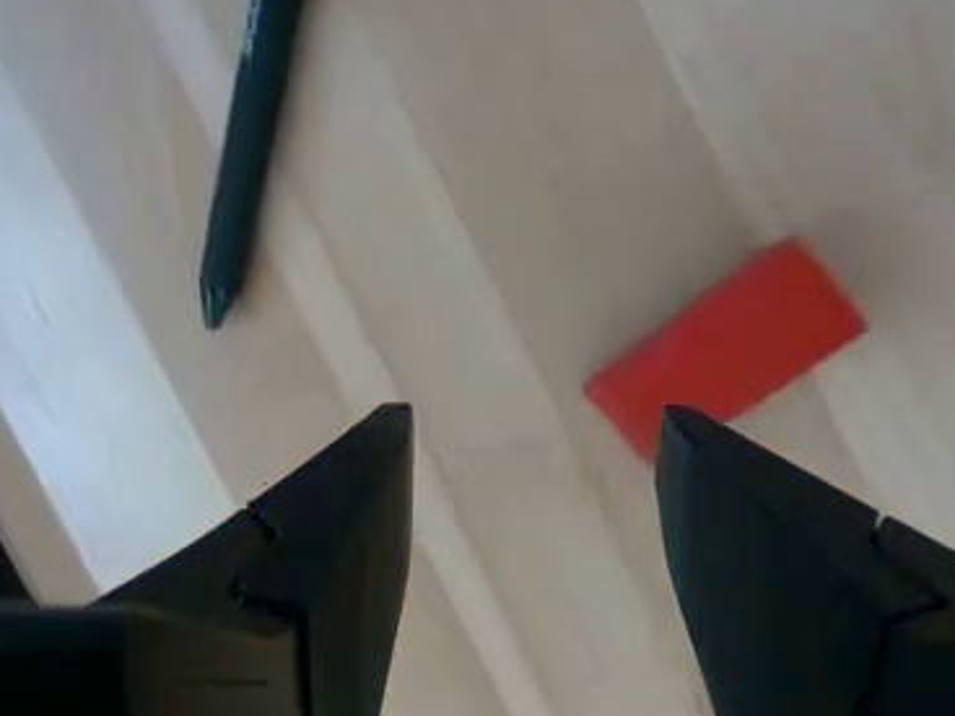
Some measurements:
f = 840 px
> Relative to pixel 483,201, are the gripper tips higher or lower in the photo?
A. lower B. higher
A. lower
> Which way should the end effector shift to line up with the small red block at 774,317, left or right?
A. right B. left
A. right
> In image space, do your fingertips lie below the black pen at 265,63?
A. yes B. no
A. yes
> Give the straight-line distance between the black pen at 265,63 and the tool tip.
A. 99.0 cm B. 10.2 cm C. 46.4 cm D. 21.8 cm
B. 10.2 cm
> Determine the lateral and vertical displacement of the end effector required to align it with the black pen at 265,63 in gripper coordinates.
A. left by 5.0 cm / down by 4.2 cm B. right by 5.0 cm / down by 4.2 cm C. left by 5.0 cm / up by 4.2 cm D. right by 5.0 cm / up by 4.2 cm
C. left by 5.0 cm / up by 4.2 cm
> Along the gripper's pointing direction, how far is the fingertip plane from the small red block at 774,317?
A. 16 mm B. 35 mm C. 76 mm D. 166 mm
B. 35 mm
